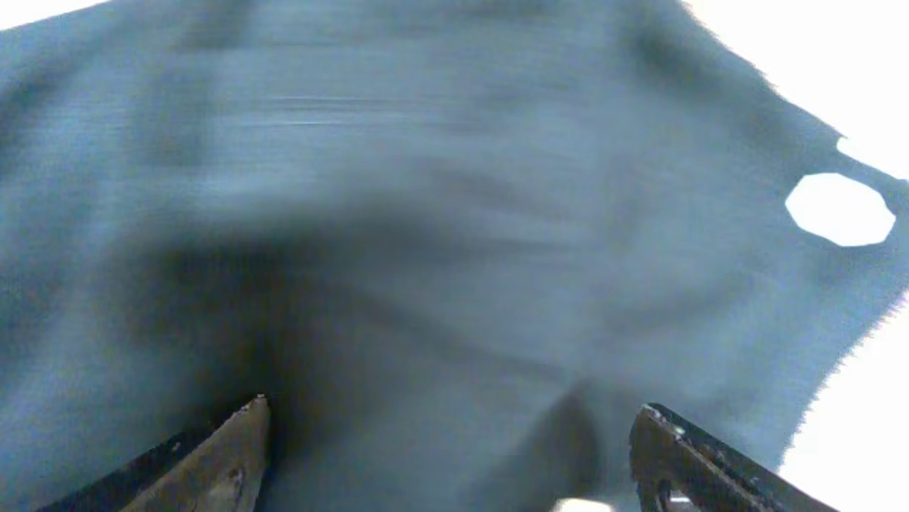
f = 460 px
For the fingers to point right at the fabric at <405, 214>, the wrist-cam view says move up.
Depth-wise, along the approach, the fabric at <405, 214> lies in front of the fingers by 4.8 centimetres.
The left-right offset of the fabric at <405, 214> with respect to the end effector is 1.3 centimetres left.
